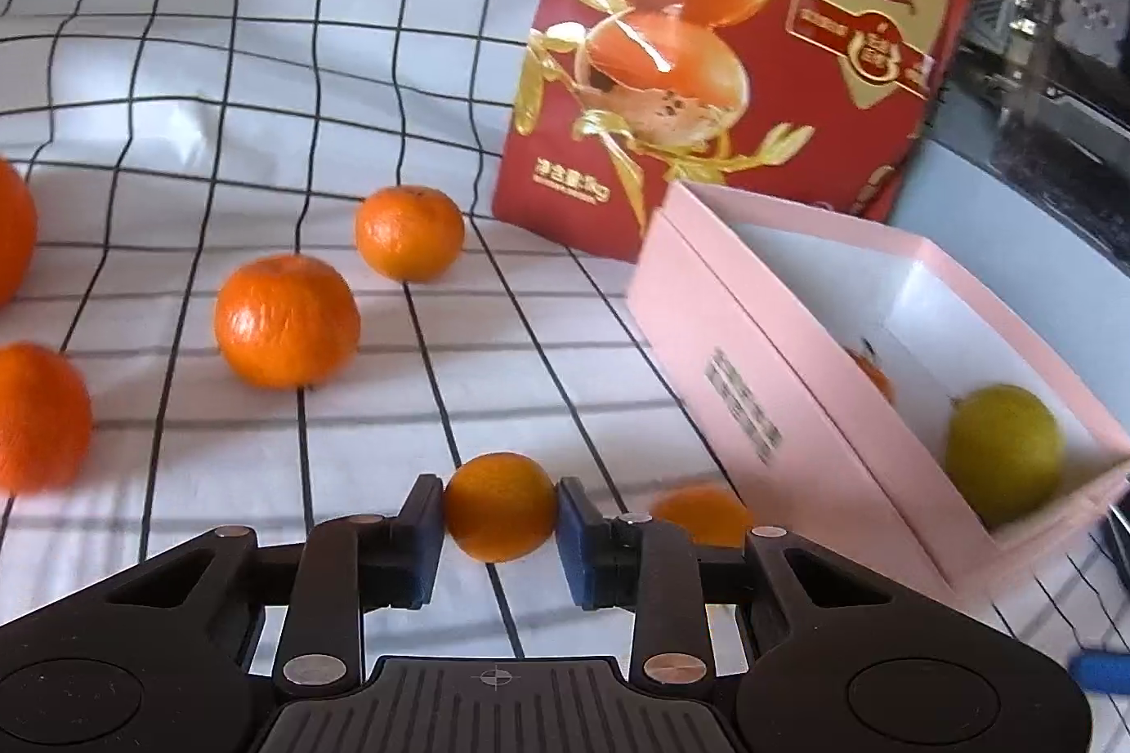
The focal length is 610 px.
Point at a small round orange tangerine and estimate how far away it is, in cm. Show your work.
Pixel: (498, 504)
Endpoints: (500, 452), (500, 561)
Apparent size = 561 − 452 = 109 px
Real size ≈ 2.6 cm
Depth = focal length × real size / apparent size = 610 × 2.6 / 109 = 14.6 cm
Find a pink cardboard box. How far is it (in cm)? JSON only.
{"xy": [748, 297], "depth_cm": 19.9}
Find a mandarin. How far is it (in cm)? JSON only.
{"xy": [285, 312], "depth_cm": 17.5}
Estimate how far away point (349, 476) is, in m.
0.17
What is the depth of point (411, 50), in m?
0.32
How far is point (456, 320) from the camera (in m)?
0.25
